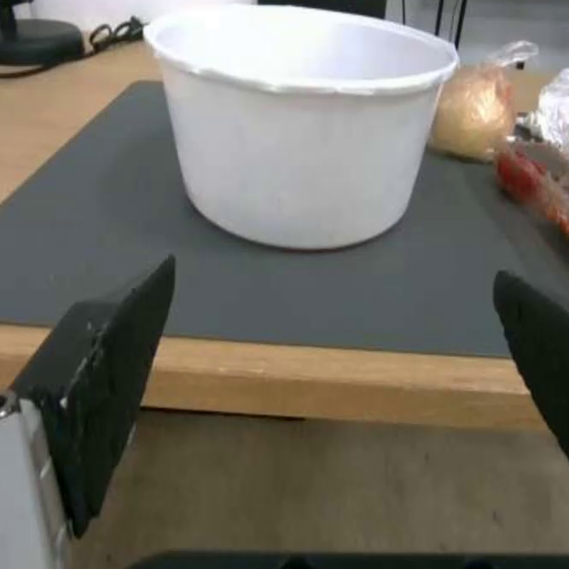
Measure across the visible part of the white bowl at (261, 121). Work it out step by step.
Physical size ≈ 18.0 cm
Edge pixels: (168, 107), (423, 147)
Size in pixels = √((423 - 168)² + (147 - 107)²) = 258 px
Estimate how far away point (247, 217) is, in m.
0.292
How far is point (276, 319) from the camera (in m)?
0.250
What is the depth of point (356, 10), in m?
0.646
